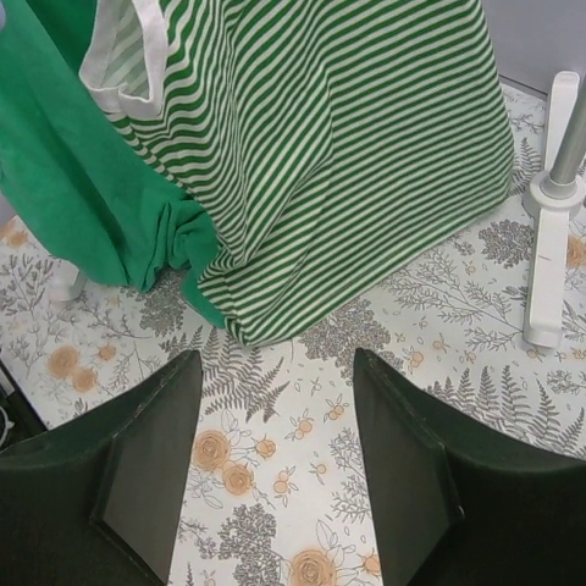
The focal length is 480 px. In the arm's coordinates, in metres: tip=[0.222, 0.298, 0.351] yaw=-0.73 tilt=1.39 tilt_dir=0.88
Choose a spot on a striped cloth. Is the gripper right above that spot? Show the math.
Striped cloth: at (336, 131)
Going straight down, the gripper lands at: (352, 499)
Gap right in the picture: about 0.017 m, after correcting for the viewing angle (in raw pixels, the point is left of the landing spot)
Gap up in the picture: about 0.265 m
Picture right, in the arm's axes = (cos(yaw), sin(yaw)) = (cos(-0.73), sin(-0.73)) = (0.745, -0.667)
Picture up, in the arm's axes = (-sin(yaw), cos(yaw)) = (0.667, 0.745)
Move = gap right * picture right + gap up * picture up = 0.017 * (0.745, -0.667) + 0.265 * (0.667, 0.745) = (0.189, 0.186) m
Goal = tip + move = (0.222, 0.298) + (0.189, 0.186) = (0.411, 0.484) m
Length of the move = sqrt(0.189^2 + 0.186^2) = 0.265 m
Lined up (within 0.02 m)? 0.265 >= 0.02, so no
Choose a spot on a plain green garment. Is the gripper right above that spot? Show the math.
Plain green garment: at (94, 204)
Going straight down, the gripper lands at: (352, 499)
Gap right in the picture: about -0.244 m
Gap up in the picture: about 0.278 m
Picture right, in the arm's axes = (cos(yaw), sin(yaw)) = (cos(-0.73), sin(-0.73)) = (0.745, -0.667)
Picture up, in the arm's axes = (-sin(yaw), cos(yaw)) = (0.667, 0.745)
Move = gap right * picture right + gap up * picture up = -0.244 * (0.745, -0.667) + 0.278 * (0.667, 0.745) = (0.004, 0.370) m
Goal = tip + move = (0.222, 0.298) + (0.004, 0.370) = (0.226, 0.668) m
Length of the move = sqrt(0.004^2 + 0.370^2) = 0.370 m
Lined up (within 0.02 m)? 0.370 >= 0.02, so no
